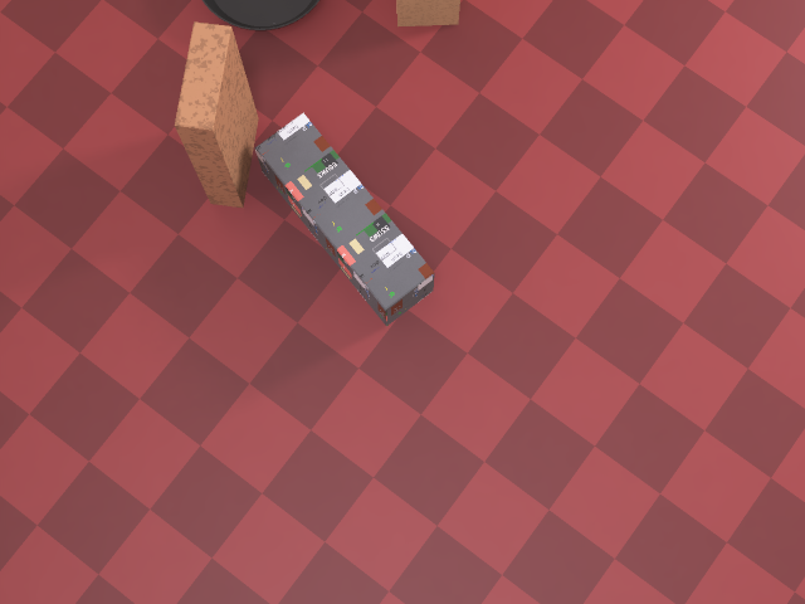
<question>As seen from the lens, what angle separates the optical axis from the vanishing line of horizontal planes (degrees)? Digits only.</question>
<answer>76</answer>
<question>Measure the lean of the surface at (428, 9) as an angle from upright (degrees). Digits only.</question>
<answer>0</answer>
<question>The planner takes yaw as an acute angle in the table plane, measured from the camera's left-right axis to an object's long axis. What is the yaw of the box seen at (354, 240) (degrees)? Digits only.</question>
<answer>52</answer>
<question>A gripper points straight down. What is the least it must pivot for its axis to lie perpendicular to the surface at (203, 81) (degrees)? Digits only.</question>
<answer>0</answer>
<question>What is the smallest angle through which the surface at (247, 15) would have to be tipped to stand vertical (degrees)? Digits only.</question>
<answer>89</answer>
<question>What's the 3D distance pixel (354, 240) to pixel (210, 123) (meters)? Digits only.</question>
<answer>0.12</answer>
